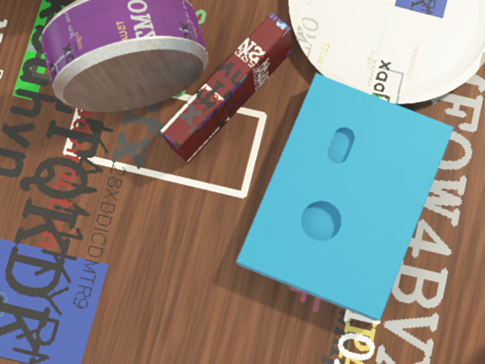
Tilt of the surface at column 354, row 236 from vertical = 90°
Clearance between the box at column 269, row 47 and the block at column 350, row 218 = 25 millimetres
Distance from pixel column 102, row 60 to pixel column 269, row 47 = 94 millimetres
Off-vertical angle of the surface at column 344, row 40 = 90°
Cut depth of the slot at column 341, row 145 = 5 millimetres
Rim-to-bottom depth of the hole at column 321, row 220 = 7 millimetres
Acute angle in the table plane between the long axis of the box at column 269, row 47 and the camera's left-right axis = 48°
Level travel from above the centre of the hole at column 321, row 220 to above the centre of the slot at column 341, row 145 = 45 millimetres
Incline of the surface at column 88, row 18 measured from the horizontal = 12°
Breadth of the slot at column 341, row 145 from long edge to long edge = 12 millimetres
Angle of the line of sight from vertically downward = 12°
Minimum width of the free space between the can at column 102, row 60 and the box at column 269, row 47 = 7 millimetres
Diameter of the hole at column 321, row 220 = 23 millimetres
